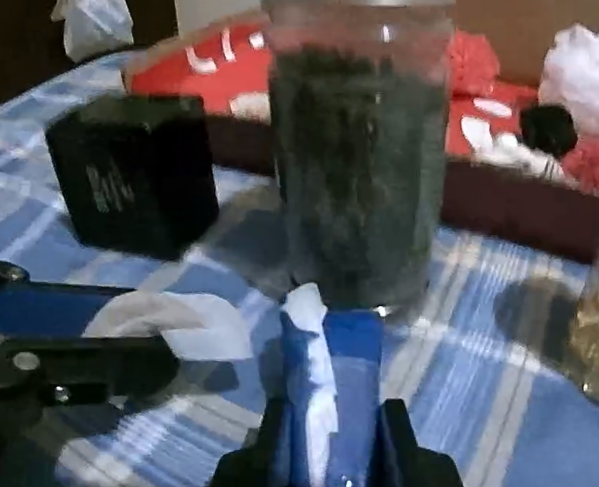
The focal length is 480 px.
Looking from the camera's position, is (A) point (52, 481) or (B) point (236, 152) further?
(B) point (236, 152)

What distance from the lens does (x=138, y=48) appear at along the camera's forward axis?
1500 millimetres

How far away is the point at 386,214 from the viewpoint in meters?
0.142

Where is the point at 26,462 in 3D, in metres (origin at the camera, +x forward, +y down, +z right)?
(0.130, 0.071, -0.095)

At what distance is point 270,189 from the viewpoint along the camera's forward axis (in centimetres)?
25.4

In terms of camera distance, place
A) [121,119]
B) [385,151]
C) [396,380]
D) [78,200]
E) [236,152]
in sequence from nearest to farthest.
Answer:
[385,151]
[396,380]
[121,119]
[78,200]
[236,152]

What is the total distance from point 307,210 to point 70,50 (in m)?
1.391

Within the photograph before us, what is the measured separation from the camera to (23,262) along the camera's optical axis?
0.223 meters

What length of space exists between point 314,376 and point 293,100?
76mm

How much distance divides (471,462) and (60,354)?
12.2cm

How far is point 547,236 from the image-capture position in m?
0.193

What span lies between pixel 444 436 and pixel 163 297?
9.8 cm

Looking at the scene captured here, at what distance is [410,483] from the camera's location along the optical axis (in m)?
0.081

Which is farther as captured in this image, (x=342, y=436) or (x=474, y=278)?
(x=474, y=278)

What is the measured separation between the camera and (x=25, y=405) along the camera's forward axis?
9.5 cm

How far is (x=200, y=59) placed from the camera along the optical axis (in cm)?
33.1

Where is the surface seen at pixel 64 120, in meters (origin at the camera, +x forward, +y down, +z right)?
(0.198, -0.059, -0.110)

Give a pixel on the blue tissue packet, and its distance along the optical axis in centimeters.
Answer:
(345, 415), 10.9 centimeters
